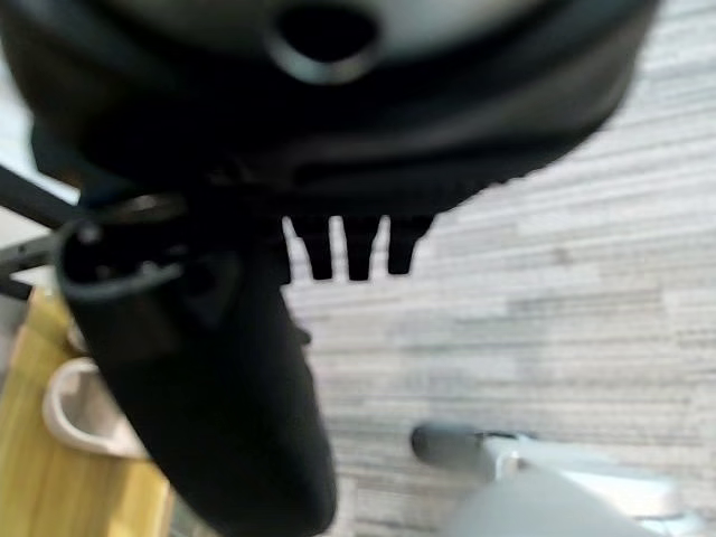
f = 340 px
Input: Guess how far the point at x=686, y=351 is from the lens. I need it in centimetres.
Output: ~45.0 centimetres
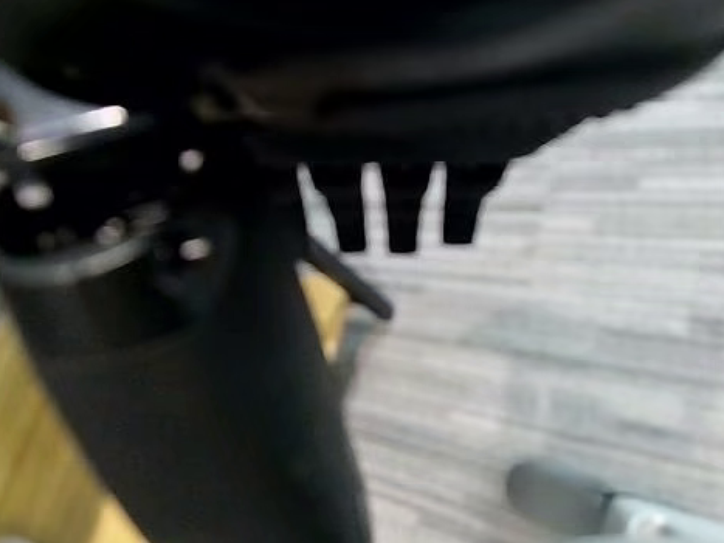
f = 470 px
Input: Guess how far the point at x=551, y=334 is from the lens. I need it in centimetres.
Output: ~56.8 centimetres
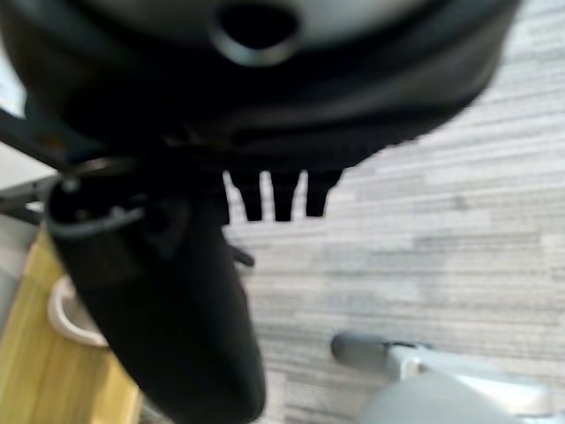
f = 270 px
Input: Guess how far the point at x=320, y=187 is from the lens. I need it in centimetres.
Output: ~10.9 centimetres
